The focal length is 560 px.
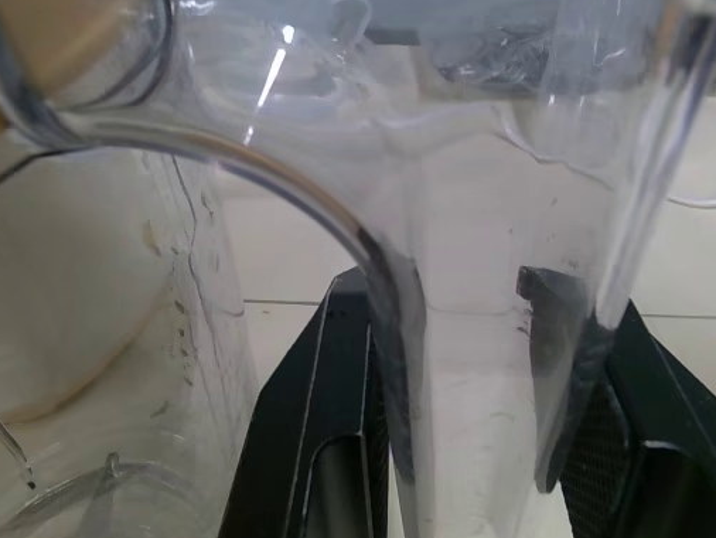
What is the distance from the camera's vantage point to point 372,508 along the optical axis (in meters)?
0.068

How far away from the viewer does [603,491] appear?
0.216ft

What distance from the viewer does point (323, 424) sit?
6.2cm

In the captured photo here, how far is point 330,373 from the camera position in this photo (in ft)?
0.221

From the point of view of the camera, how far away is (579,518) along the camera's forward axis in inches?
2.83

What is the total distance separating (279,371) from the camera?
0.069 m

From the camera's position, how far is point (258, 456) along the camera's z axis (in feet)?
0.198
